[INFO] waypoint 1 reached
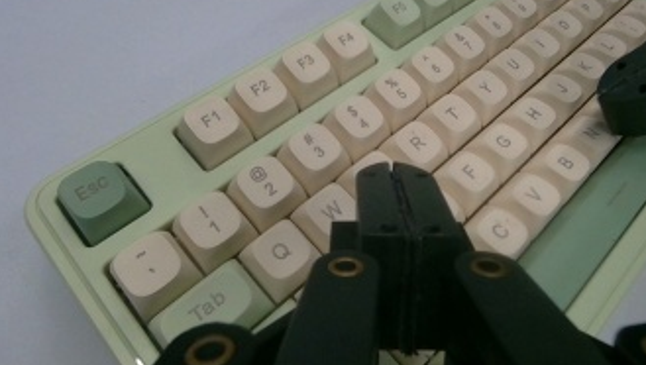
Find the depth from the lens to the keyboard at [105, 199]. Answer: The keyboard at [105, 199] sits about 11.8 cm away.
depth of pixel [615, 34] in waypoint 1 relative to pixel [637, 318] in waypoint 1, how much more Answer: I'd say 3.4 cm.
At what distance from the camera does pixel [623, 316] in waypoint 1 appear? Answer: It's 14.1 cm away.
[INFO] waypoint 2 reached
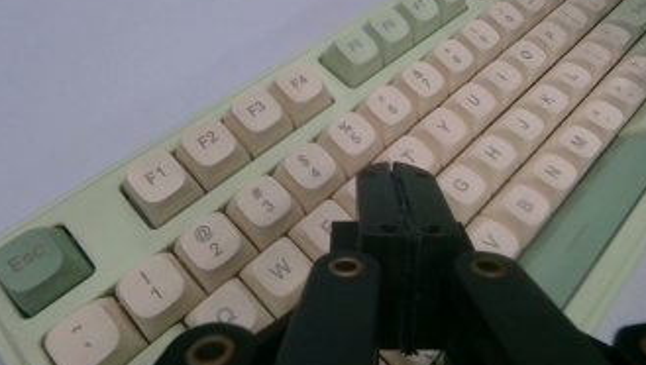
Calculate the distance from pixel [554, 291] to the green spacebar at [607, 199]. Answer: approx 4.2 cm
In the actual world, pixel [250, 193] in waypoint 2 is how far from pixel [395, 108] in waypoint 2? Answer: ~6.0 cm
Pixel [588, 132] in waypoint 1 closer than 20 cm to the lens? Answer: yes
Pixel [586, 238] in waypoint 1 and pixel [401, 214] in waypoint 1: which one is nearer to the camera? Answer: Pixel [401, 214] in waypoint 1, by the look of it.
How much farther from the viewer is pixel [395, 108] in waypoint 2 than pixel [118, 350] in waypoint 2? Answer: by 4.1 cm
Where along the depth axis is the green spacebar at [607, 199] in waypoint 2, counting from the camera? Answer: 14.0 cm, roughly.
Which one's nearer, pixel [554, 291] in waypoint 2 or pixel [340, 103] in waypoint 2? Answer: Pixel [554, 291] in waypoint 2 is in front.
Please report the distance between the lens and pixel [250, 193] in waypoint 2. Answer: The camera is 13.0 cm from pixel [250, 193] in waypoint 2.
